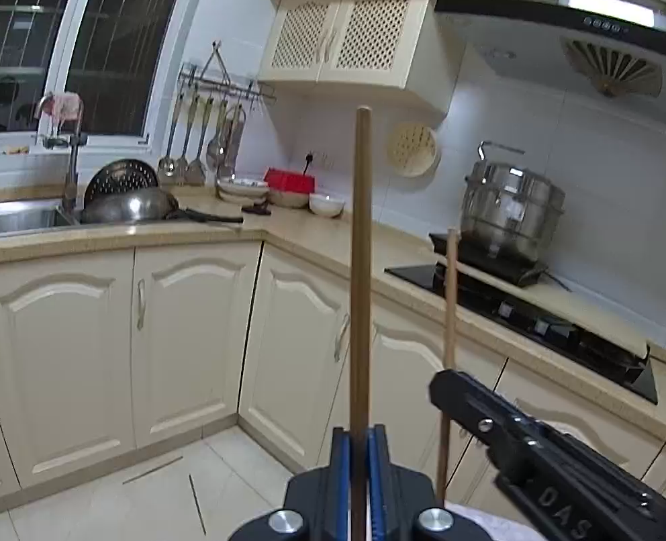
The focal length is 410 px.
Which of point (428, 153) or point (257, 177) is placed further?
point (257, 177)

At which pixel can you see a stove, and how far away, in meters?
[544,323], 0.858 meters

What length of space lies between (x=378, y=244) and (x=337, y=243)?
0.547 ft

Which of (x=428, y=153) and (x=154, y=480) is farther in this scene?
(x=428, y=153)

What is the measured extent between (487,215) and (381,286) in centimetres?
34.3

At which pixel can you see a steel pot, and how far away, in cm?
(511, 216), 99.2 cm

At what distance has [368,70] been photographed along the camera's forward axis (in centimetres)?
130.2

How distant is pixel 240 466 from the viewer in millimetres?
1303

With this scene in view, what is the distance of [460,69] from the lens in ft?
4.599

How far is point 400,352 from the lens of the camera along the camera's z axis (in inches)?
39.03

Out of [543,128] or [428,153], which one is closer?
[543,128]

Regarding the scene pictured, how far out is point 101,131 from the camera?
4.430ft

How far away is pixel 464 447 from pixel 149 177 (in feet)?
4.012

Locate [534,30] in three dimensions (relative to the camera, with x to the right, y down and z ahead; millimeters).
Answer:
(485, -630, 826)

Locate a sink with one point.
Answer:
(1,221)

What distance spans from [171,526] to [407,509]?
1.236 meters

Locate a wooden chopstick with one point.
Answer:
(361, 288)

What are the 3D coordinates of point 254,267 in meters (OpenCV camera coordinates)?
(-0.250, -0.013, 1.299)

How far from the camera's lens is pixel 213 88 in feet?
5.029

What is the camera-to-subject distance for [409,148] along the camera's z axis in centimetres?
154.3

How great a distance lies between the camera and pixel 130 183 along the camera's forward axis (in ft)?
3.899
